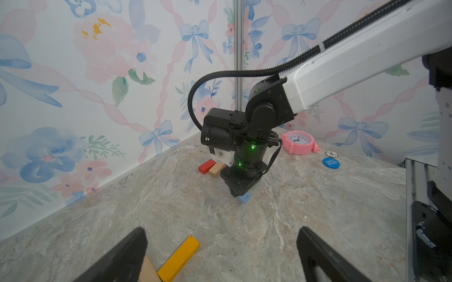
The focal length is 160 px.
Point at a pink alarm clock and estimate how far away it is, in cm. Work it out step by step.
Position in the image: (299, 143)
Edge pixels: (283, 145), (313, 139)
Size in pixels = √((313 - 283)² + (145 - 139)²) = 31 px
Real size ≈ 11.7 cm
Distance from the camera = focal length · real size / size in pixels = 160 · 11.7 / 31 = 60.4 cm
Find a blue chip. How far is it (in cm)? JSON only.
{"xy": [332, 162], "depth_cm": 54.7}
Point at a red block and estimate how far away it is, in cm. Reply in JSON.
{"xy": [206, 166], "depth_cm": 55.3}
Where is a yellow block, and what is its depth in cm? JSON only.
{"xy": [178, 260], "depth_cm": 32.7}
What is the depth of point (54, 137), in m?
0.426
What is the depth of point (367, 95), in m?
0.559
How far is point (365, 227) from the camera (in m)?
0.374
